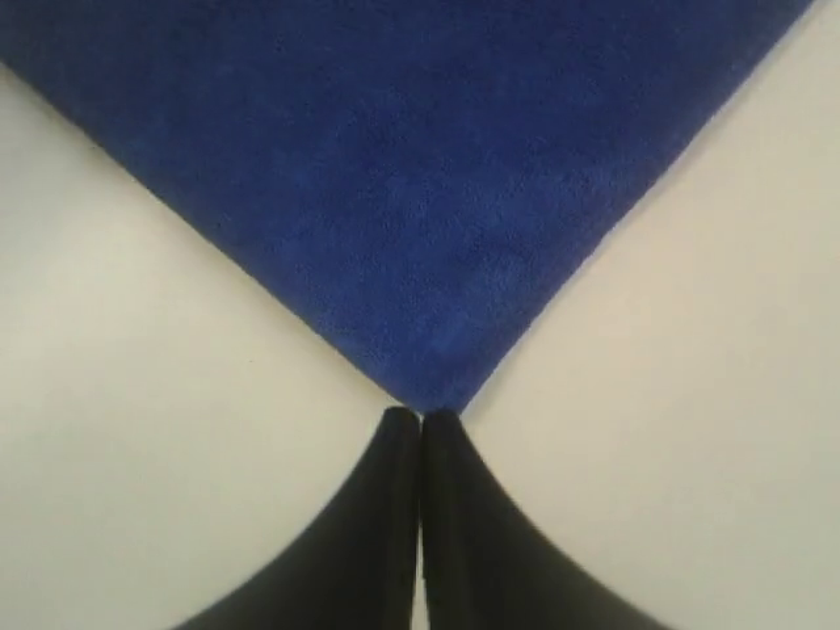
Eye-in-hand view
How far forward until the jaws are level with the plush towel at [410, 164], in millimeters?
Looks like 116 millimeters.
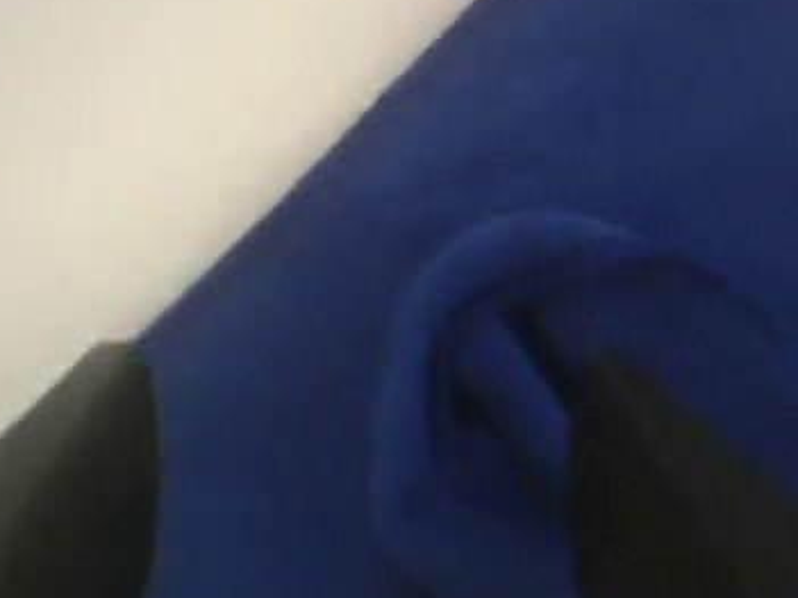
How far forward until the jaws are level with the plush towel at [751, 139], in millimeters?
Looks like 91 millimeters.
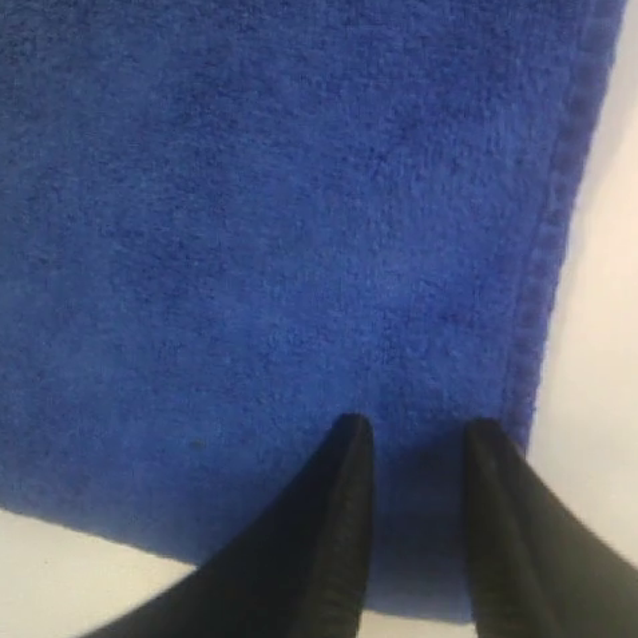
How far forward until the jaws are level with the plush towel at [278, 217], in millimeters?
Looks like 23 millimeters.
